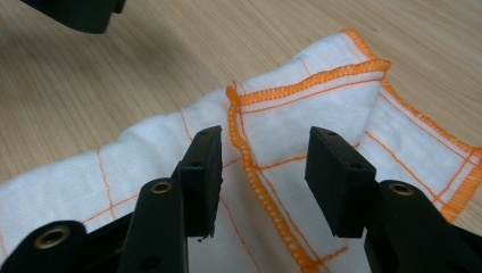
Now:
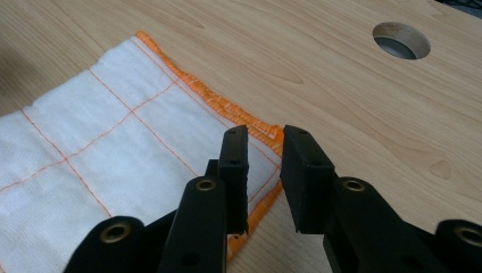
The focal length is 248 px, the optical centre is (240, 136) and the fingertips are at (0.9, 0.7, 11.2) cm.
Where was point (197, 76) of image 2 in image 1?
[388, 80]
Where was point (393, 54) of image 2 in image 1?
out of view
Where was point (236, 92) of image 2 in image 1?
[423, 104]
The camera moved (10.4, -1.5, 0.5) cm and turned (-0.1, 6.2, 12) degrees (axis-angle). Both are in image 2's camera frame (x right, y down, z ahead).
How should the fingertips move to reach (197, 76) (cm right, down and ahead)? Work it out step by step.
In image 1: (388, 80)
Lens distortion: small
With the camera's turn undone = (388, 80) rotated by (0.1, -6.2, -12) degrees = (340, 57)
Disparity in x = 340 - 197 = 143 px
Pixels from centre = 340 - 240 = 100 px
Depth = (focal length × move right - pixels from centre × move ahead) / disparity = (248 × 10.4 - 100 × 0.5) / 143 = (2579.2 - 50) / 143 = 2529.2 / 143 = 17.7 cm
Right of the camera = (x - centre x) × depth / focal length = (197 - 240) × 17.7 / 248 = -3.1 cm
Down from the camera = (y - centre y) × depth / focal length = (76 - 136) × 17.7 / 248 = -4.3 cm
Offset = (right, down, depth) - fingertips = (-3.1, -4.3, 17.7) - (0.9, 0.7, 11.2) = (-4.0, -5.0, 6.5) cm
Between the fingers? no
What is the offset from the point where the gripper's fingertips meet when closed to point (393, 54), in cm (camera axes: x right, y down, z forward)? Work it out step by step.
In image 1: out of view, so can't triangulate
Depth ≈ 22.6 cm
Right of the camera ≈ 14.1 cm
Down from the camera ≈ -7.6 cm
Offset = (right, down, depth) - fingertips = (14.1, -7.6, 22.6) - (0.9, 0.7, 11.2) = (13.2, -8.3, 11.4) cm
Between the fingers? no
